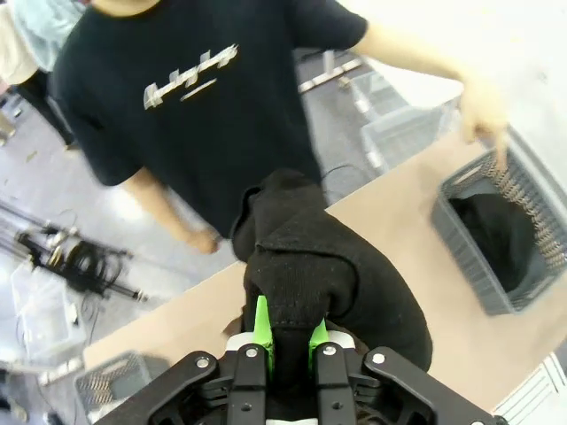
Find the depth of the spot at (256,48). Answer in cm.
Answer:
44.7 cm
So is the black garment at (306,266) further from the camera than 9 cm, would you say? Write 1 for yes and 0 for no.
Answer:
1
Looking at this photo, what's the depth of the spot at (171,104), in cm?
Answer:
45.3 cm
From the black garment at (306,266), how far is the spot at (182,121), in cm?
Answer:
43.0 cm
